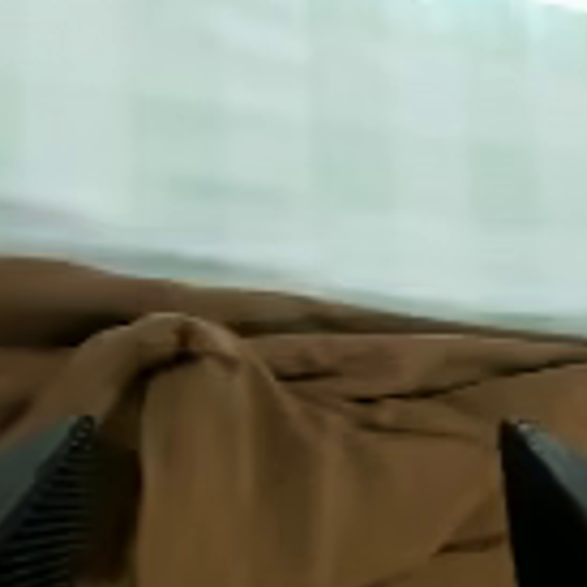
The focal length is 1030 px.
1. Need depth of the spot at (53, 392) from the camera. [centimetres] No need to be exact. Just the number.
32
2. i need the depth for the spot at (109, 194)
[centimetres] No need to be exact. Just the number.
36
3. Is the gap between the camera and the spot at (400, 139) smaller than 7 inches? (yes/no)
No.
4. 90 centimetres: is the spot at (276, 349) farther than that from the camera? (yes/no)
No.
